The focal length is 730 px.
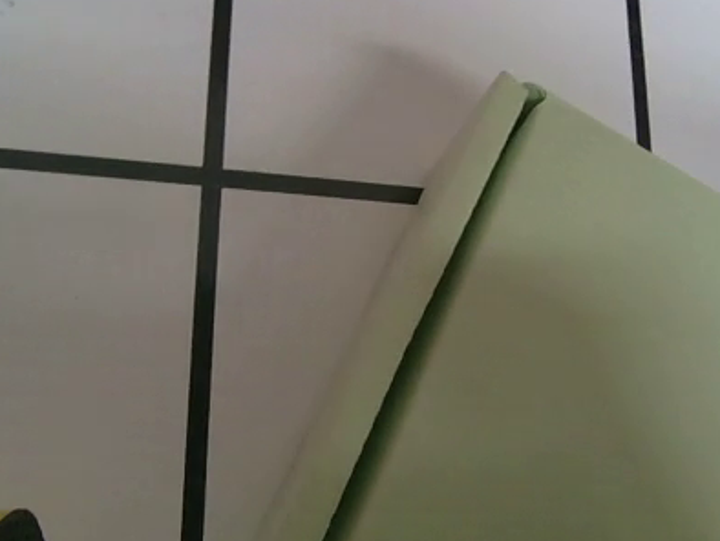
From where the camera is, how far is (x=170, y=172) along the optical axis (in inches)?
5.66

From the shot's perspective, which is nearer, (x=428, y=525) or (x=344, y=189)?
(x=428, y=525)

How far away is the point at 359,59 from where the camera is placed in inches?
6.24

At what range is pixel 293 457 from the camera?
0.137 metres

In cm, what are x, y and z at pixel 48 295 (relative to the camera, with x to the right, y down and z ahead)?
(-5.7, 0.5, 13.4)

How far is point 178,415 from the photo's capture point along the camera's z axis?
0.440 ft

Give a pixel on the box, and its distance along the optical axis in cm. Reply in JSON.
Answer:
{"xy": [645, 445], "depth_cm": 10.9}

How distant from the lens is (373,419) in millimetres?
102

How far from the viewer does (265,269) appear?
14.4cm

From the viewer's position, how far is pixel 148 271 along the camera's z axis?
0.139m

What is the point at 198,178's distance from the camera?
0.145 metres

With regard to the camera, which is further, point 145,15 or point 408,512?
point 145,15

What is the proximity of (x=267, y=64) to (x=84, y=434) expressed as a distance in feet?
0.268

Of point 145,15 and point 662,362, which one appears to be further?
point 145,15

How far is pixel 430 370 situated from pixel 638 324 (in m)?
0.036

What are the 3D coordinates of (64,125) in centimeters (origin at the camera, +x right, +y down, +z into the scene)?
(-5.7, -2.8, 14.1)

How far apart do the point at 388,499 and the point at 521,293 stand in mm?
37
